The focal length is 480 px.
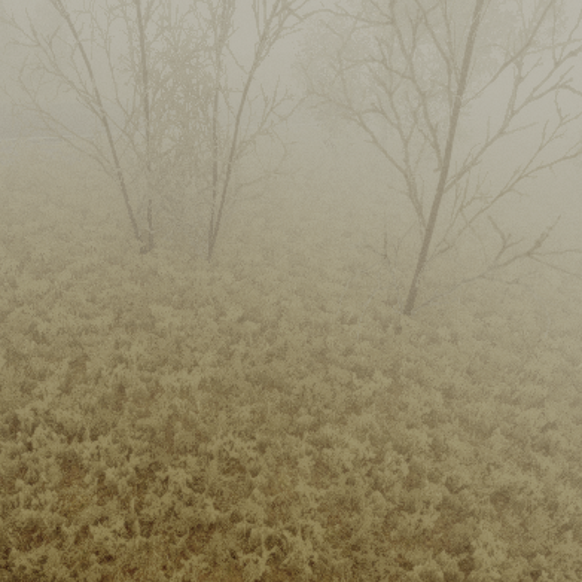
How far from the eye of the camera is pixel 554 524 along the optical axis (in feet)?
26.9

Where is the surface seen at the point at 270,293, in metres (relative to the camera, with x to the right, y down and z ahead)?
(-0.62, 0.06, 12.83)

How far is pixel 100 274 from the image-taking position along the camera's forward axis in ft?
42.3

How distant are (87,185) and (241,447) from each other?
42.2 feet

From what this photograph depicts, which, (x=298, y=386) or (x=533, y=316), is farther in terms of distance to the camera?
(x=533, y=316)

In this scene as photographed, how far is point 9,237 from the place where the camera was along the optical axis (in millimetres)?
13479

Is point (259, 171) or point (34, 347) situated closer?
point (34, 347)

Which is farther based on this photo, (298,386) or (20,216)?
(20,216)

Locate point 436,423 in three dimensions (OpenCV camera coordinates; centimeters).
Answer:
(288, 266, 1002)

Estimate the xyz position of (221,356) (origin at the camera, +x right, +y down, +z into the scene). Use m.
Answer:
(-1.60, 1.44, 10.49)

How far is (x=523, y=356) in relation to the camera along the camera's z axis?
12.2m

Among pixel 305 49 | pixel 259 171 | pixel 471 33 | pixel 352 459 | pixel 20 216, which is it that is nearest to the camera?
pixel 352 459

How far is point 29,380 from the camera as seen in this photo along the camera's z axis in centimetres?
907

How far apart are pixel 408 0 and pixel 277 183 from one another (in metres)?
8.58

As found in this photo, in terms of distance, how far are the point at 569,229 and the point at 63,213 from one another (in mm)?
18404

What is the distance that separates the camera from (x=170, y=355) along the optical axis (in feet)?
33.7

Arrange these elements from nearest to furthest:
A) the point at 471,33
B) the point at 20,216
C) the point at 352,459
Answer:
1. the point at 352,459
2. the point at 471,33
3. the point at 20,216

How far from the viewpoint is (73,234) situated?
1398 cm

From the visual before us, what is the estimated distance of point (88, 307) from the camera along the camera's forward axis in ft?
37.0

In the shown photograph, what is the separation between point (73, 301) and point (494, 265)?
31.6 ft

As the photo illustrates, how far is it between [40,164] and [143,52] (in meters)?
9.15

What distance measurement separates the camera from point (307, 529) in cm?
749
